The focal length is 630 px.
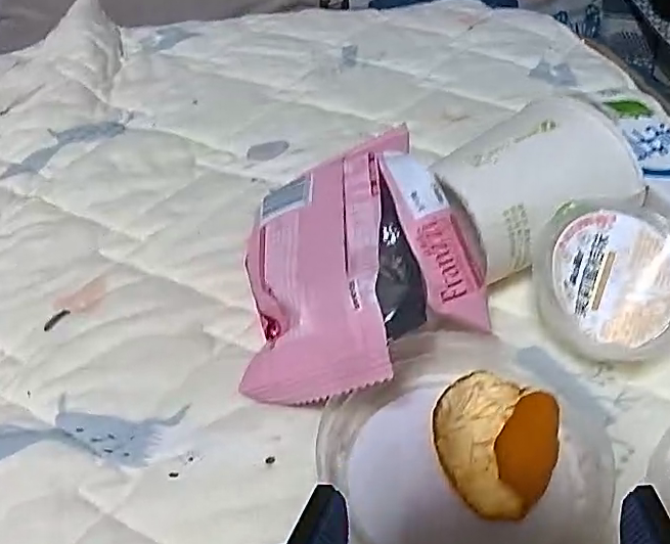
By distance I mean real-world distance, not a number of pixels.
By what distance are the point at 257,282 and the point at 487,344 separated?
0.090 metres

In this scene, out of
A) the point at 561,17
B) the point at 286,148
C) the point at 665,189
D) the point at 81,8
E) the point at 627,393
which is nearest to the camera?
the point at 627,393

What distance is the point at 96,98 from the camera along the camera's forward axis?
14.81 inches

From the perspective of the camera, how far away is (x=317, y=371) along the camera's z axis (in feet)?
0.639

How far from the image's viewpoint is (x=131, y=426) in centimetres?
20.8

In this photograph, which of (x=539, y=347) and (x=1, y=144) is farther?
(x=1, y=144)

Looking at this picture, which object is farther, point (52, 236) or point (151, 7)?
point (151, 7)

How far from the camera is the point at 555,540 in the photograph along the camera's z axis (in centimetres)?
17.6

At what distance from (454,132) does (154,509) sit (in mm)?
259

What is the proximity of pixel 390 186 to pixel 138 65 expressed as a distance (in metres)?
0.276

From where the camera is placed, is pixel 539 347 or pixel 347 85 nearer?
pixel 539 347

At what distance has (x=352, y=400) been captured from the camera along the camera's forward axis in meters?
0.217

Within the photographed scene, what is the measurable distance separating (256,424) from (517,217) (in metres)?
0.121

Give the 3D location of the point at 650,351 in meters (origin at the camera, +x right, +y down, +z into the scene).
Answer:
(0.119, 0.029, 0.217)

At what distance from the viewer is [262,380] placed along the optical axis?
20.8cm

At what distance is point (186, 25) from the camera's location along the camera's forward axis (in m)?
0.471

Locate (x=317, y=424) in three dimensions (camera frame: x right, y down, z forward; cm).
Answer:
(-0.7, 5.1, 20.9)

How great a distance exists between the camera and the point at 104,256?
0.272m

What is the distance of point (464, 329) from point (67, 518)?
15.3 centimetres

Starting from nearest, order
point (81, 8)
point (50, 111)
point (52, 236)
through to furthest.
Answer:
point (52, 236) < point (50, 111) < point (81, 8)

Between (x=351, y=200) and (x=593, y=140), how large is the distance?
0.104 m

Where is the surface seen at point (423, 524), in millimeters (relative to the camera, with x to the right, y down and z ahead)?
(26, 77, 182)

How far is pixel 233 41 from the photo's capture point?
44.2 centimetres
